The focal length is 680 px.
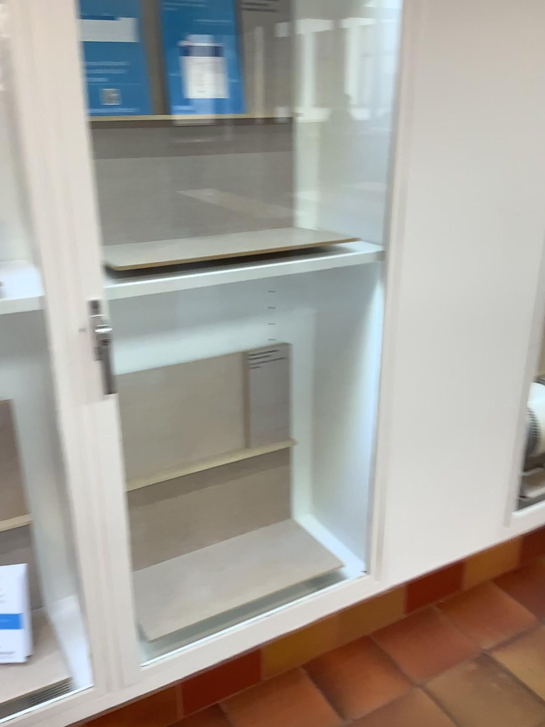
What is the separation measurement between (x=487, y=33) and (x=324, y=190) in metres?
0.54

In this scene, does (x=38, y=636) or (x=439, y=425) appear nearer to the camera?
(x=38, y=636)

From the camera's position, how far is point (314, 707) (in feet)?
5.85

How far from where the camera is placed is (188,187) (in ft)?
5.66

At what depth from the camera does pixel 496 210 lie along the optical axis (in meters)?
1.81

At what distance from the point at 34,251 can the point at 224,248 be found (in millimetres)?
486

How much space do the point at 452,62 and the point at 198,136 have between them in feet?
2.06

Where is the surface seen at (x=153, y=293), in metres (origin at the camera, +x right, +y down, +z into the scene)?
(-0.26, -0.15, 1.48)

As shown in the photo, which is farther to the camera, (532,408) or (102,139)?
(532,408)

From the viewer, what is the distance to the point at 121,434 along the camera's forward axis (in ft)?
6.10

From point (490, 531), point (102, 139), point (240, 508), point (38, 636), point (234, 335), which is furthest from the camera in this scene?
point (490, 531)

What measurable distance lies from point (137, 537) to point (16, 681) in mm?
487

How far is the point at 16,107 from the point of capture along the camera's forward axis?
117 cm

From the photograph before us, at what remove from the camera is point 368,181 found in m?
1.82

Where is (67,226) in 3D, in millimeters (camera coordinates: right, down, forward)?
(-431, -288, 1429)

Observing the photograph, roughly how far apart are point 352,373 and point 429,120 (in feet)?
2.42

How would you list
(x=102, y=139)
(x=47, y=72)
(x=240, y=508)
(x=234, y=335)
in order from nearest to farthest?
1. (x=47, y=72)
2. (x=102, y=139)
3. (x=234, y=335)
4. (x=240, y=508)

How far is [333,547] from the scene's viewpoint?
2.07 metres

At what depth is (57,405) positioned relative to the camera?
1.46m

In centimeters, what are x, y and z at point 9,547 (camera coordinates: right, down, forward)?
(-68, 48, 176)

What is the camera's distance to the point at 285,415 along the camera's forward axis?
2.16m

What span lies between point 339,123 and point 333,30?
227mm

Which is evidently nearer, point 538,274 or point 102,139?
point 102,139
